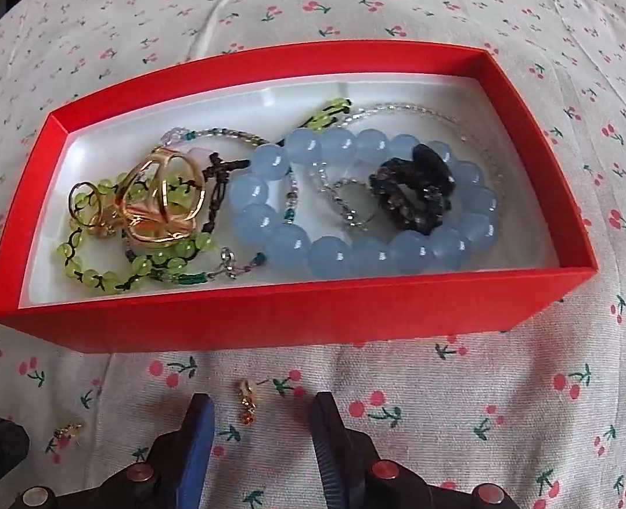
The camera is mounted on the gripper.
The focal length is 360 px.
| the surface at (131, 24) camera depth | 9.3 in. |
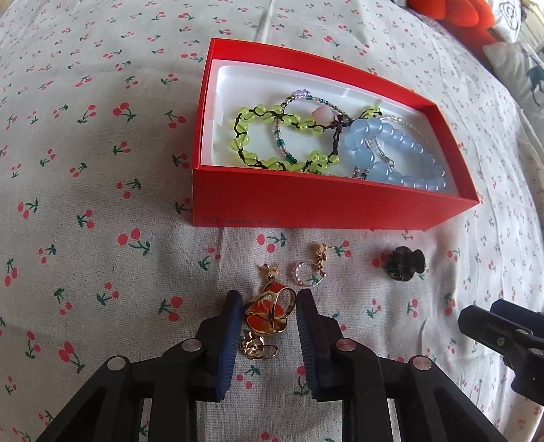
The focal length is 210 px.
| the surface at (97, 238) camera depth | 4.4 in. |
